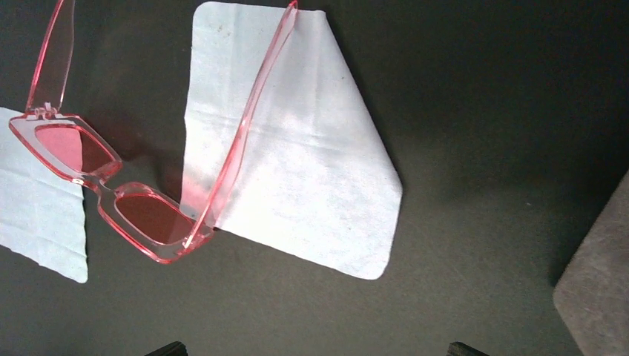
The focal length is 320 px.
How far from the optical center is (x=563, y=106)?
0.131 meters

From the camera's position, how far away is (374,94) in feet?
0.519

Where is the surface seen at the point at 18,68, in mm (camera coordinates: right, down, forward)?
(-232, -88, 252)

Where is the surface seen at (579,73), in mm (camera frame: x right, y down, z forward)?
(108, -42, 127)

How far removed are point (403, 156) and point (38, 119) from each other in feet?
0.758

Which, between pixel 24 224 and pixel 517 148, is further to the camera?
pixel 24 224

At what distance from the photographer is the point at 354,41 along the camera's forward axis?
0.513ft

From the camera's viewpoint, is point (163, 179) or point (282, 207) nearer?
point (282, 207)

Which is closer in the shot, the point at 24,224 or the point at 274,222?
the point at 274,222

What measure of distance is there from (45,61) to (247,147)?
18.0cm

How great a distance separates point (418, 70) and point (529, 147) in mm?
59

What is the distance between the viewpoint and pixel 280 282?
0.202 m

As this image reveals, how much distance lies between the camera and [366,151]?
0.164 metres

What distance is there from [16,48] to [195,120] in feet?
0.585

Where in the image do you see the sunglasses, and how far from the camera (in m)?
(148, 215), 0.199 m

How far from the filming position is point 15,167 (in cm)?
28.0

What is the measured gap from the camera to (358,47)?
0.513 feet

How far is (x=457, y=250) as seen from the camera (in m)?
0.159

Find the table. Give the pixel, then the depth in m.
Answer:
(483,89), 0.141 m
